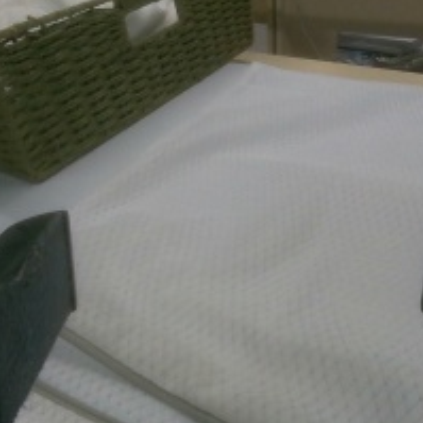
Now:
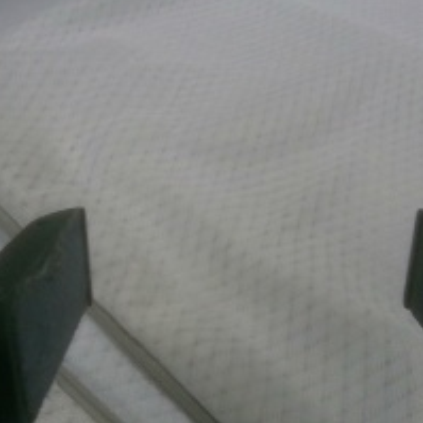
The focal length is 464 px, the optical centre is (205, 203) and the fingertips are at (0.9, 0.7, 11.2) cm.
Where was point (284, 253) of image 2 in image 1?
[295, 329]
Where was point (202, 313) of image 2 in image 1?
[249, 384]
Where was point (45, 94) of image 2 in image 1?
[98, 258]
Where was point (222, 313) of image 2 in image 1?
[262, 381]
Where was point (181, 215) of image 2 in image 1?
[216, 320]
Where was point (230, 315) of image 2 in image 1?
[269, 381]
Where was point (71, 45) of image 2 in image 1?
[103, 221]
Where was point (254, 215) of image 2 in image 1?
[266, 309]
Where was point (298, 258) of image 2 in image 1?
[305, 330]
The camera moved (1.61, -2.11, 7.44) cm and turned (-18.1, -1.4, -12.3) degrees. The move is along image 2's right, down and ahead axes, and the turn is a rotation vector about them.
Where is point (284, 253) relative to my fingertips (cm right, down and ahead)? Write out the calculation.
Match in image 1: (295, 329)
Lens distortion: small
Without the rotation = (295, 329) rotated by (18.1, 1.4, 12.3) degrees = (290, 197)
Parallax in y = 197 − 253 = -56 px
Pixels from centre = 197 − 203 = -6 px
Depth = (focal length × move down − pixels from centre × move ahead) ÷ parallax = (464 × (-2.11) − (-6) × 7.44) ÷ (-56) = (-979.04 − (-44.64)) ÷ (-56) = -934.4 ÷ (-56) = 16.7 cm
Right of the camera = (x − centre x) × depth ÷ focal length = (284 − 205) × 16.7 ÷ 464 = 2.8 cm
Down from the camera = (y − centre y) × depth ÷ focal length = (253 − 203) × 16.7 ÷ 464 = 1.8 cm
From the fingertips = (right, down, depth) − fingertips = (2.8, 1.8, 16.7) − (0.9, 0.7, 11.2) = (1.9, 1.1, 5.5) cm
Between the fingers? no
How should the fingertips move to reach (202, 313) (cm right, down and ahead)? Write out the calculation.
Match in image 1: (249, 384)
Lens distortion: small
Without the rotation = (249, 384) rotated by (18.1, 1.4, 12.3) degrees = (235, 236)
Parallax in y = 236 − 313 = -77 px
Pixels from centre = 236 − 203 = 33 px
Depth = (focal length × move down − pixels from centre × move ahead) ÷ parallax = (464 × (-2.11) − 33 × 7.44) ÷ (-77) = (-979.04 − 245.52) ÷ (-77) = -1224.56 ÷ (-77) = 15.9 cm
Right of the camera = (x − centre x) × depth ÷ focal length = (202 − 205) × 15.9 ÷ 464 = -0.1 cm
Down from the camera = (y − centre y) × depth ÷ focal length = (313 − 203) × 15.9 ÷ 464 = 3.8 cm
From the fingertips = (right, down, depth) − fingertips = (-0.1, 3.8, 15.9) − (0.9, 0.7, 11.2) = (-1.0, 3.1, 4.7) cm
Between the fingers? no
